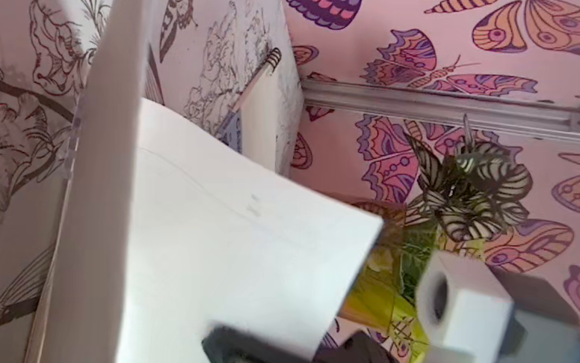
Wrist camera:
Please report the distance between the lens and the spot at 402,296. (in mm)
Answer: 717
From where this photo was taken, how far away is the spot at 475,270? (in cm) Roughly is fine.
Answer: 26
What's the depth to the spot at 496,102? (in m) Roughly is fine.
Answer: 0.89
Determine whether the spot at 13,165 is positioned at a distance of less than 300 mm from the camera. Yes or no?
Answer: Yes
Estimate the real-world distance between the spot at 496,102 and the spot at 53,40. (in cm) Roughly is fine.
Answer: 80
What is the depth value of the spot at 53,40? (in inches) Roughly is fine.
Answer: 8
